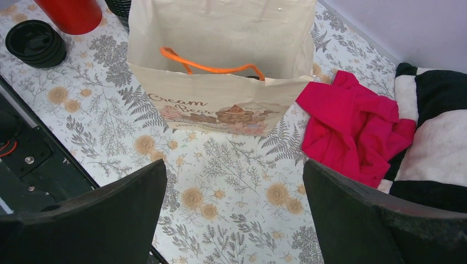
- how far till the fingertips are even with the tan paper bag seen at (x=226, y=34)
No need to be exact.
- The tan paper bag seen at (x=226, y=34): 27 cm.
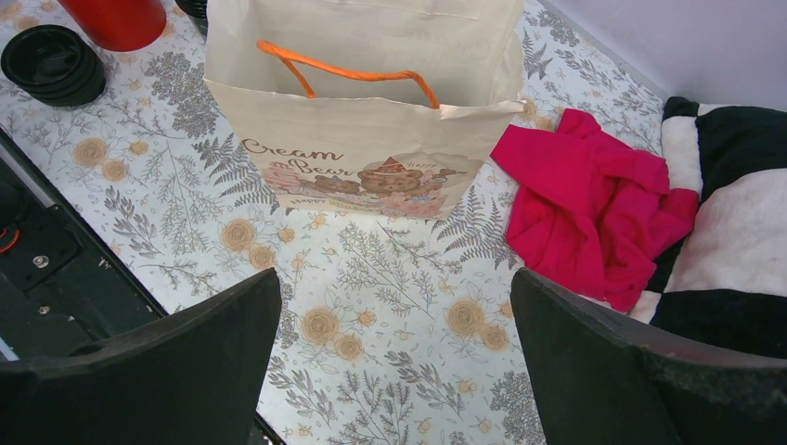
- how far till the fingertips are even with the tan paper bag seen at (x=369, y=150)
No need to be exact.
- The tan paper bag seen at (x=369, y=150): 16 cm.
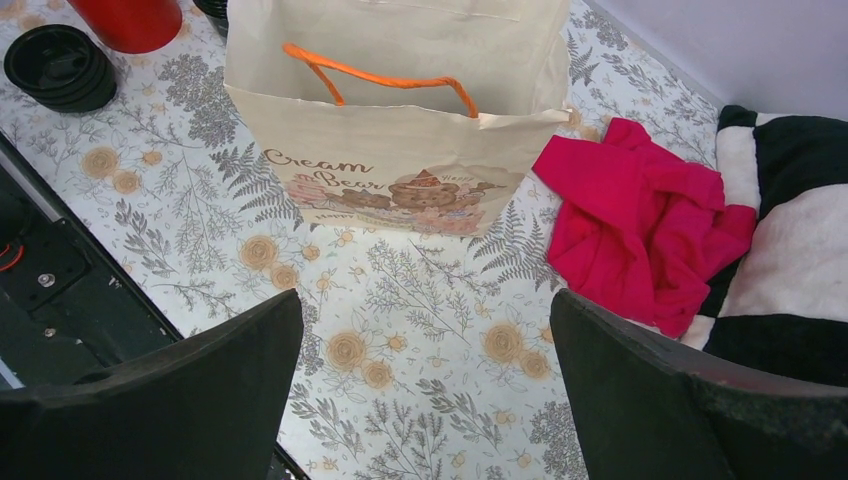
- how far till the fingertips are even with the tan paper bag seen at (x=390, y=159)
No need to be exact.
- The tan paper bag seen at (x=390, y=159): 16 cm.
